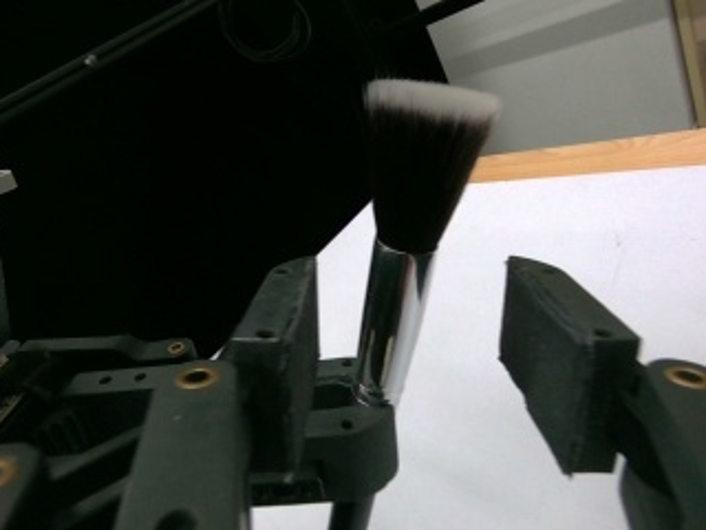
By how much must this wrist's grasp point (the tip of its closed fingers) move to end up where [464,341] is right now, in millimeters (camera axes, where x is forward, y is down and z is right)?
(239, 50, 70)

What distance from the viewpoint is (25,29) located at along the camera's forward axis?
3.440 ft

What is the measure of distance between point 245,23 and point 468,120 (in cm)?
150.7

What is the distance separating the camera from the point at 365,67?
1.51 m

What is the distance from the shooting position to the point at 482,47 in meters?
1.51

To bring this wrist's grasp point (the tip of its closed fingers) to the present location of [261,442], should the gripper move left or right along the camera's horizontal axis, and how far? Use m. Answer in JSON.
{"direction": "left", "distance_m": 0.027}

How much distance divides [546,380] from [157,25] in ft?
4.51

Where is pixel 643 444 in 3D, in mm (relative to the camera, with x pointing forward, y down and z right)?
(62, 24, 38)

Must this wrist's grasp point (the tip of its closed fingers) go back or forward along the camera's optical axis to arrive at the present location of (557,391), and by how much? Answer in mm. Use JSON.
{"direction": "back", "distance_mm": 36}

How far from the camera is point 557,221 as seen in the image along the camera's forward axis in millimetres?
404

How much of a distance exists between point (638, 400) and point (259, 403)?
54 millimetres

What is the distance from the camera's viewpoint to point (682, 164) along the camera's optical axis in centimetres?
40.6

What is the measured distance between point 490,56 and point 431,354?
1420 millimetres

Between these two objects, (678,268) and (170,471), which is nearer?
(170,471)

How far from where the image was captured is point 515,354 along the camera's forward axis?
0.307 ft

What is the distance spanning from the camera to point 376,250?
9.9cm

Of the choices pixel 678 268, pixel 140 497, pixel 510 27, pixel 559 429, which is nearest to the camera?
pixel 140 497

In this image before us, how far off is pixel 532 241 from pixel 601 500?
226 mm

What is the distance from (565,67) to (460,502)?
4.798ft

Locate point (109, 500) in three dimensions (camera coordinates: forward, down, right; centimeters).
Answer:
(6.2, 3.0, -3.1)

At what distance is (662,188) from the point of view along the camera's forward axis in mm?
366

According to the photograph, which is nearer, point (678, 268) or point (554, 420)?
point (554, 420)

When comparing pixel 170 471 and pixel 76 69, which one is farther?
pixel 76 69

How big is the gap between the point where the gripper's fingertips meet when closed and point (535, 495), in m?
0.18

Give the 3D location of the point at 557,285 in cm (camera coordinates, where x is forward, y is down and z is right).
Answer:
(8.5, 0.4, 3.7)

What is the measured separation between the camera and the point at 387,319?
0.10 m

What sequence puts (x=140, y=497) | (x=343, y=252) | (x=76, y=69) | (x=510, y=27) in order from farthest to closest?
(x=510, y=27) > (x=76, y=69) > (x=343, y=252) > (x=140, y=497)
